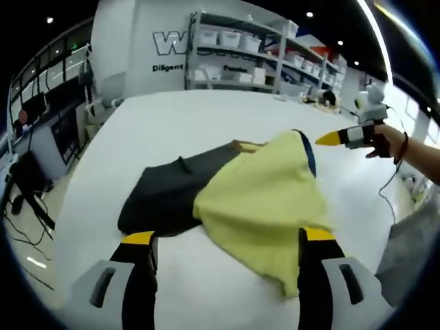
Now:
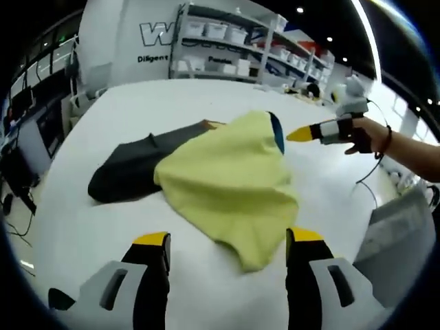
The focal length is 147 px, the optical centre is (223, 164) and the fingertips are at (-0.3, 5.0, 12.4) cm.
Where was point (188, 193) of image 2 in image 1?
[231, 229]
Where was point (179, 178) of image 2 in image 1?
[222, 213]
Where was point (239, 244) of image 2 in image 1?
[284, 277]
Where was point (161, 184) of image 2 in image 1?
[201, 219]
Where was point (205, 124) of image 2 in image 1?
[235, 146]
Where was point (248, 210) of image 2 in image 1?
[291, 244]
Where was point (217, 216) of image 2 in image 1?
[262, 252]
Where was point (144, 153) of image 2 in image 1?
[178, 182]
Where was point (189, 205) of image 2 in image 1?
[233, 241]
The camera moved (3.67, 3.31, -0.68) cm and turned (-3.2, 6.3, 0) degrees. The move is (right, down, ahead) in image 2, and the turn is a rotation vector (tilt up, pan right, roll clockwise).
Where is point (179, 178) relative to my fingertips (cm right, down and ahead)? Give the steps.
In image 1: (222, 213)
Lens distortion: small
Without the rotation = (222, 213) rotated by (3.2, -6.3, 0) degrees = (206, 204)
Parallax in x = 206 - 179 = 27 px
Pixels from centre = 206 - 223 = -17 px
Depth = (focal length * move right - pixels from centre * move ahead) / parallax = (147 * 3.67 - (-17) * (-0.68)) / 27 = (539.49 - 11.56) / 27 = 527.93 / 27 = 19.6 cm
Right of the camera: about -6.0 cm
Down from the camera: about 1.9 cm
Offset = (right, down, depth) - fingertips = (-6.0, 1.9, 19.6) - (-0.3, 5.0, 12.4) = (-5.7, -3.1, 7.2) cm
Between the fingers? no
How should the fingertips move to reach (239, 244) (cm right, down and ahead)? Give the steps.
In image 1: (284, 277)
Lens distortion: too large to triangulate
Estimated depth: about 13.6 cm
Right of the camera: about 1.7 cm
Down from the camera: about 8.4 cm
Offset = (right, down, depth) - fingertips = (1.7, 8.4, 13.6) - (-0.3, 5.0, 12.4) = (2.0, 3.4, 1.2) cm
Between the fingers? no
